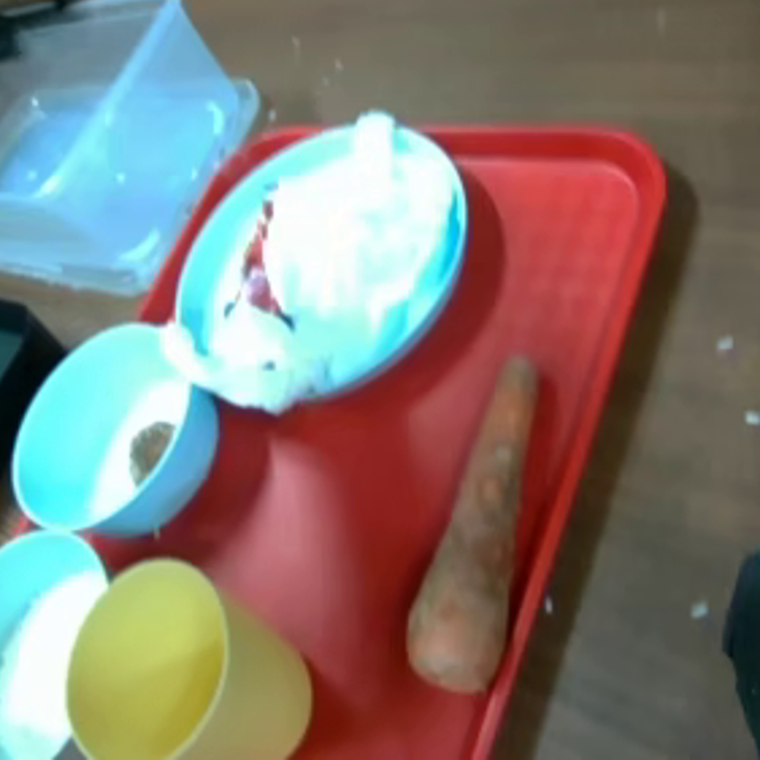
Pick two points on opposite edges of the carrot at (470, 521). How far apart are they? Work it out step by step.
True size ≈ 11.1 cm
Edges: (450, 687), (483, 419)
Apparent size = √((483 − 450)² + (687 − 419)²) = 270 px
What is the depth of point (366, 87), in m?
0.594
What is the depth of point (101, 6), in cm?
64.0
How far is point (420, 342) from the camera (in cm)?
44.9
